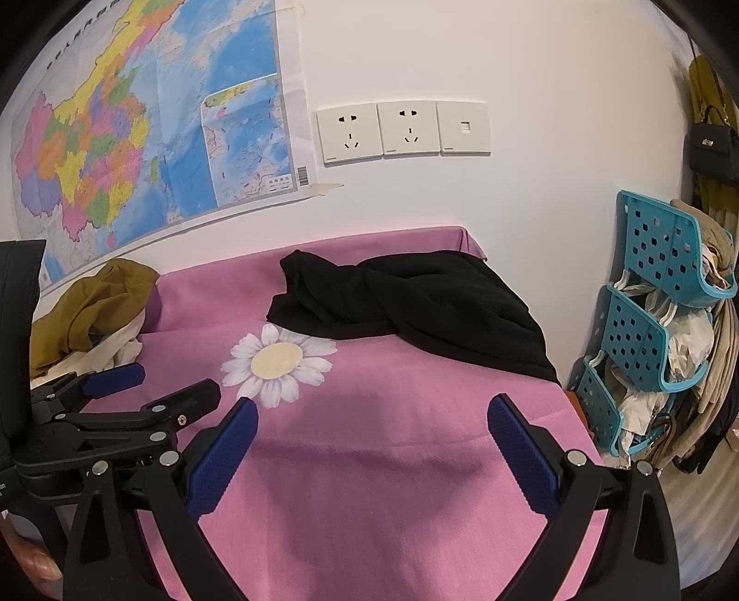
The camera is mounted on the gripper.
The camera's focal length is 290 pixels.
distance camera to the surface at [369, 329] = 317 mm.
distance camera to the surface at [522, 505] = 142 mm.
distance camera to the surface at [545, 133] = 338 mm.
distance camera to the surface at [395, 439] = 205 mm.
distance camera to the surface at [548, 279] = 483 mm.
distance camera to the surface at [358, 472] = 186 mm.
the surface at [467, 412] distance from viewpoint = 216 mm.
